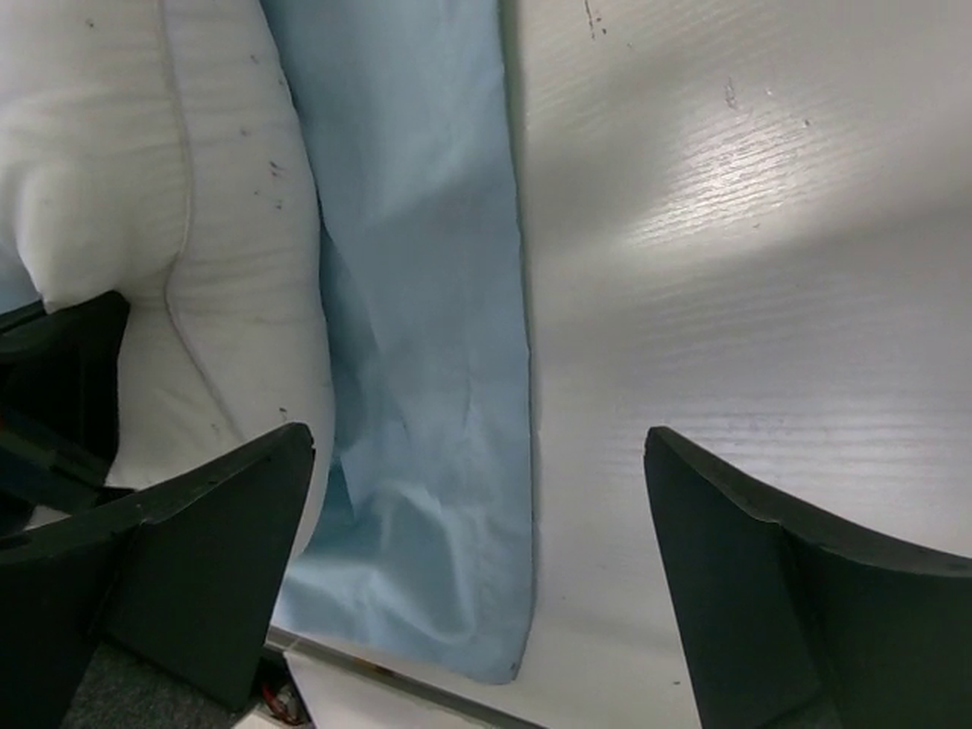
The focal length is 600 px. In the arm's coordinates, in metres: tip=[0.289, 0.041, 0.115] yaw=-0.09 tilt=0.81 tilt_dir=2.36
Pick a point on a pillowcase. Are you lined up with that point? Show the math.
Pillowcase: at (426, 306)
Where the gripper would land if lowered straight down: (651, 334)
Offset right in the picture ≈ -0.111 m
Offset up in the picture ≈ -0.009 m (measured parallel to the ground, though from here the point appears above the landing spot)
Picture right, in the arm's axes = (cos(yaw), sin(yaw)) = (cos(-0.09), sin(-0.09)) = (0.996, -0.090)
Picture up, in the arm's axes = (-sin(yaw), cos(yaw)) = (0.090, 0.996)
Move = offset right * picture right + offset up * picture up = -0.111 * (0.996, -0.090) + (-0.009) * (0.090, 0.996) = (-0.111, 0.001) m
Target = tip + move = (0.289, 0.041) + (-0.111, 0.001) = (0.178, 0.042) m
Distance to move = sqrt((-0.111)^2 + 0.001^2) = 0.111 m
Lined up (within 0.02 m)? 0.111 >= 0.02, so no
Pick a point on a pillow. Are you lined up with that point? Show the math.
Pillow: at (154, 183)
Where the gripper would land if lowered straight down: (651, 334)
Offset right in the picture ≈ -0.186 m
Offset up in the picture ≈ 0.049 m
Picture right, in the arm's axes = (cos(yaw), sin(yaw)) = (cos(-0.09), sin(-0.09)) = (0.996, -0.090)
Picture up, in the arm's axes = (-sin(yaw), cos(yaw)) = (0.090, 0.996)
Move = offset right * picture right + offset up * picture up = -0.186 * (0.996, -0.090) + 0.049 * (0.090, 0.996) = (-0.181, 0.066) m
Target = tip + move = (0.289, 0.041) + (-0.181, 0.066) = (0.108, 0.107) m
Distance to move = sqrt((-0.181)^2 + 0.066^2) = 0.193 m
Lined up (within 0.02 m)? 0.193 >= 0.02, so no
